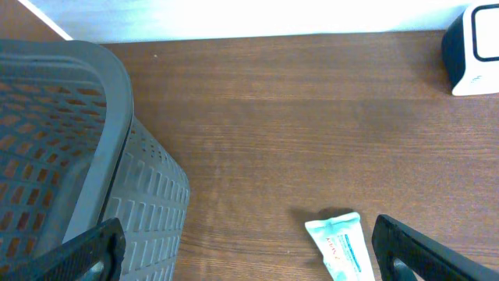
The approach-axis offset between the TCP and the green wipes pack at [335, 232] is 19.7 centimeters.
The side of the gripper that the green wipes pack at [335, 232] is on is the right.
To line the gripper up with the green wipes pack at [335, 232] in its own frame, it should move 12.2 centimeters to the right and 20.6 centimeters down.
